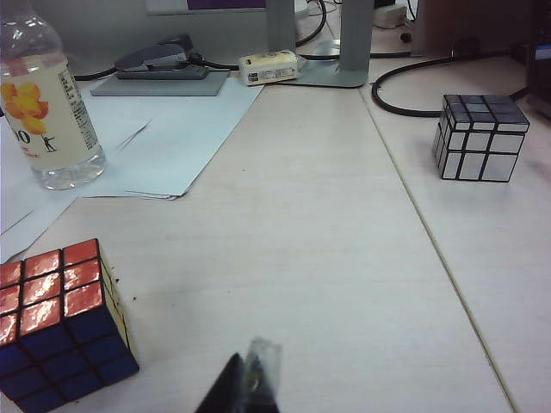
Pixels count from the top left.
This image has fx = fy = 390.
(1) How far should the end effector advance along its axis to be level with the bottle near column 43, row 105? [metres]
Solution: 0.250 metres in the pointing direction.
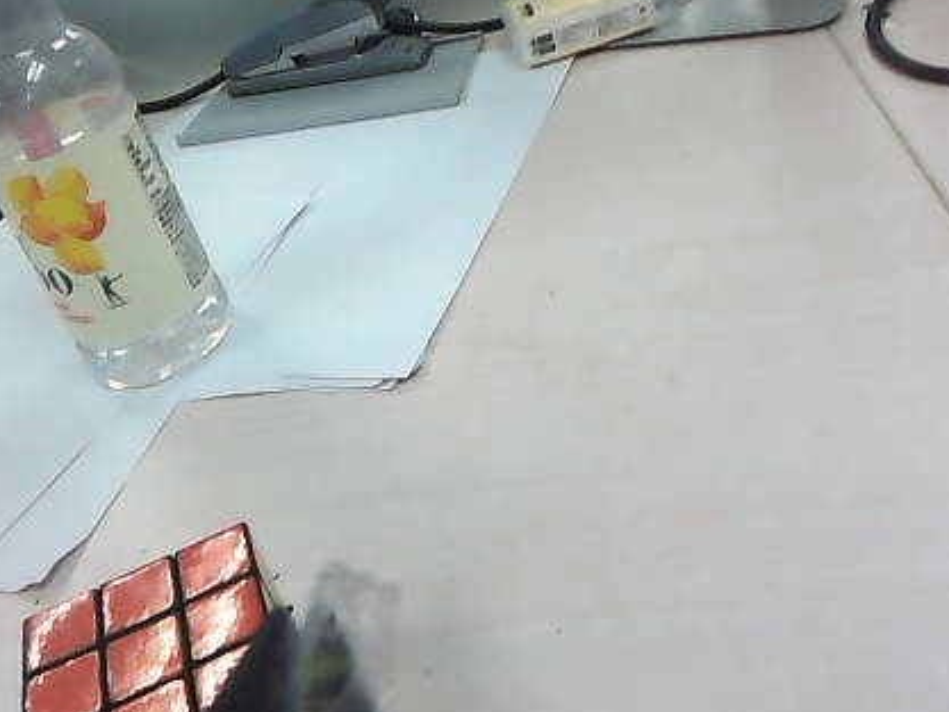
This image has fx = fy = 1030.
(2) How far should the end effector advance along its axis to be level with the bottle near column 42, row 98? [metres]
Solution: 0.268 metres in the pointing direction.
